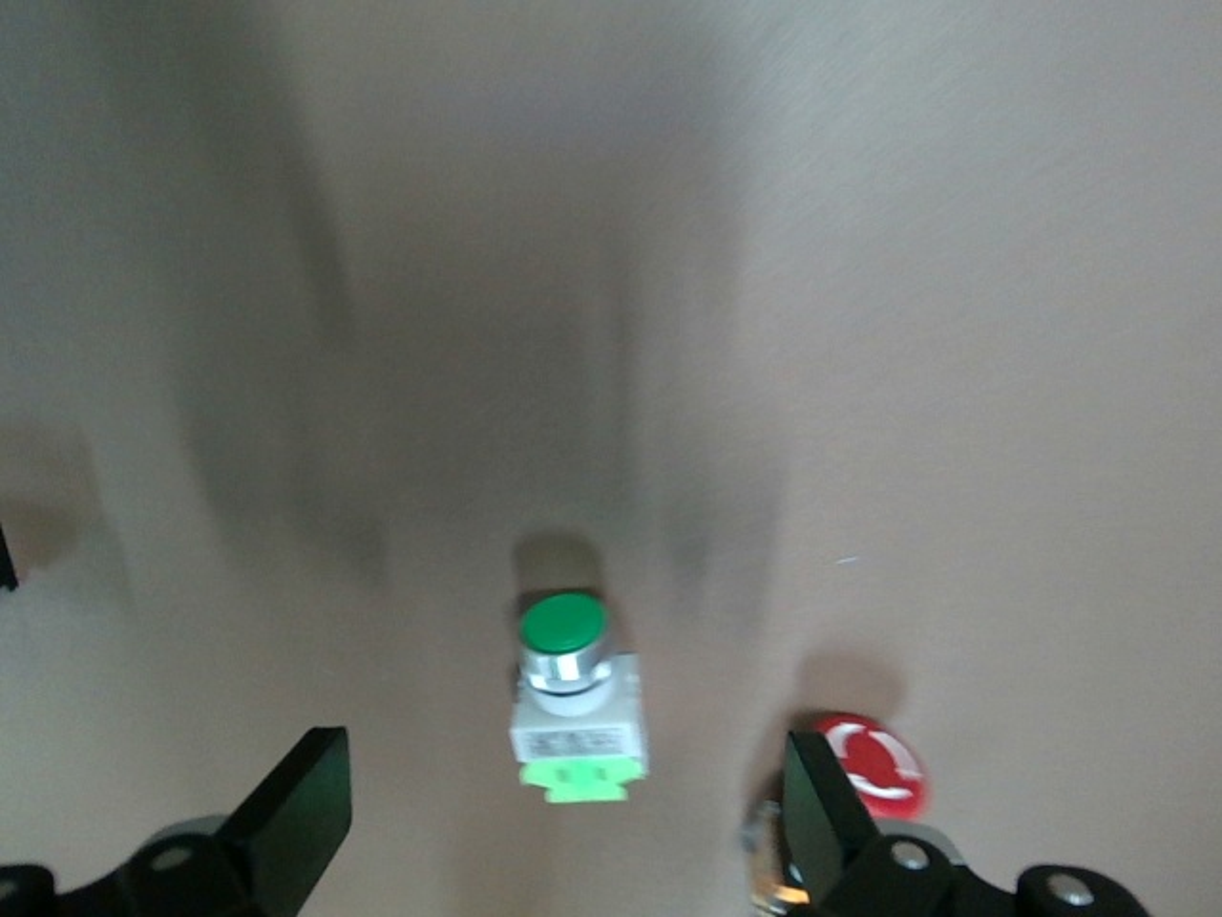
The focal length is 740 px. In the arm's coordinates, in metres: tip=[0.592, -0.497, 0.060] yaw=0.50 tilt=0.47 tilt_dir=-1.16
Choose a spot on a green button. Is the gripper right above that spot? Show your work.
Green button: pixel (566, 621)
Where the gripper would land: (581, 645)
Offset right in the image ≈ -0.004 m
Offset up in the image ≈ 0.002 m
Image right, in the arm's axes = (cos(yaw), sin(yaw)) = (cos(0.50), sin(0.50)) = (0.878, 0.479)
Image up, in the arm's axes = (-sin(yaw), cos(yaw)) = (-0.479, 0.878)
Move = offset right × image right + offset up × image up = -0.004 × (0.878, 0.479) + 0.002 × (-0.479, 0.878) = (-0.004, 0.000) m
New position = tip + move = (0.592, -0.497) + (-0.004, 0.000) = (0.588, -0.497) m
Distance to move = √((-0.004)² + 0.000²) = 0.004 m
Lined up (within 0.02 m)? 0.004 < 0.02, so yes
